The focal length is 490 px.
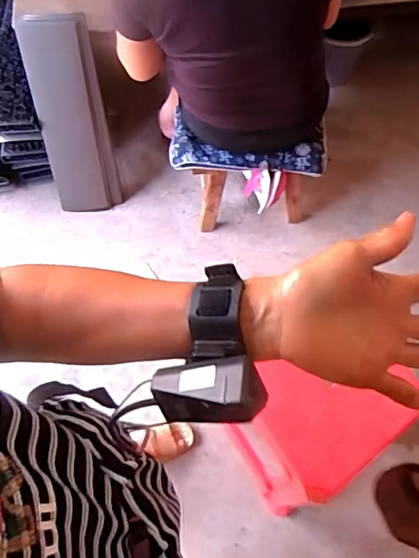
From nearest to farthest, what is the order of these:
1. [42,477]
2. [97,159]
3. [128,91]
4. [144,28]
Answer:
[42,477] < [144,28] < [97,159] < [128,91]

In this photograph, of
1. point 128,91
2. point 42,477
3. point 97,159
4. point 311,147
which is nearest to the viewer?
point 42,477

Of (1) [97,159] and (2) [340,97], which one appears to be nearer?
(1) [97,159]

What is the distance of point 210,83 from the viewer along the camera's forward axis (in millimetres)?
872

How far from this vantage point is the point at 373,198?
1514 millimetres

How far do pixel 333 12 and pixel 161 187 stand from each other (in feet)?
2.407

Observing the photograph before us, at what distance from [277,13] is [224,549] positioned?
115.8cm

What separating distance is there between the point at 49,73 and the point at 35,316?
954 mm

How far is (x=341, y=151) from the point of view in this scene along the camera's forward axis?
61.95 inches

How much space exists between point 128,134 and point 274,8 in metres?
0.844

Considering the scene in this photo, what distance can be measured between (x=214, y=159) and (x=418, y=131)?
2.739ft

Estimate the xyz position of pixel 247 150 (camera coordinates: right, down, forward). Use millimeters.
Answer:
(91, -312, 1127)

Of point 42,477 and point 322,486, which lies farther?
point 322,486

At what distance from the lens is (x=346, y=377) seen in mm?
334

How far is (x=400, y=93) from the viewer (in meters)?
1.607

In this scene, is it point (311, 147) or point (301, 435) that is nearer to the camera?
point (301, 435)

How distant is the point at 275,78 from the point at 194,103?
18.7 centimetres

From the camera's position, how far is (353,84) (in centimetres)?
159.6

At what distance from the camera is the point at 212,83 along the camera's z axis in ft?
2.859

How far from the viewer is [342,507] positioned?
1247mm

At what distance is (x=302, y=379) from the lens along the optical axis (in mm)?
995

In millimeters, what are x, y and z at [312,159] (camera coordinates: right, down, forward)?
(259, -304, 1176)

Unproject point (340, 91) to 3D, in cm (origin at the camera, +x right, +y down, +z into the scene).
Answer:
(46.0, -65.7, 158.6)
